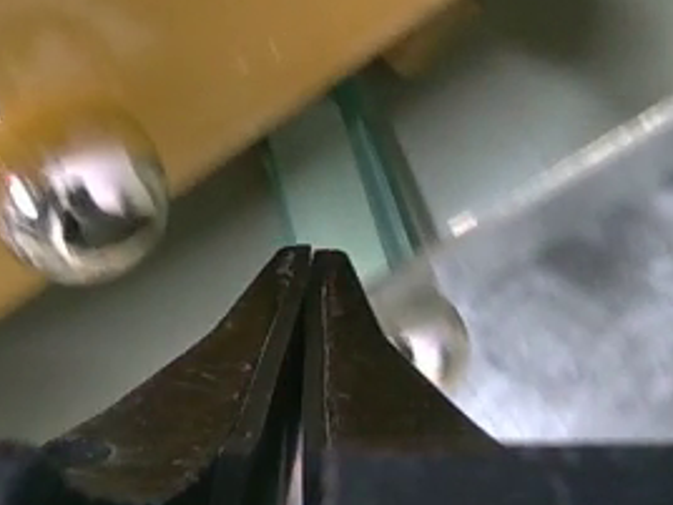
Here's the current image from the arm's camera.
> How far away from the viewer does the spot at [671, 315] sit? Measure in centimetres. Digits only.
22.6
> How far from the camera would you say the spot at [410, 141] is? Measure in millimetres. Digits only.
229
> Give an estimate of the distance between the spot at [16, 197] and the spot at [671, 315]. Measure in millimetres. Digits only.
156
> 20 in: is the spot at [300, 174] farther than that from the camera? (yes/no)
no
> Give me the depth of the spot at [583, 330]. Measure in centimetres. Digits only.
23.4
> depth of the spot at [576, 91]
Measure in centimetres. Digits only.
20.6
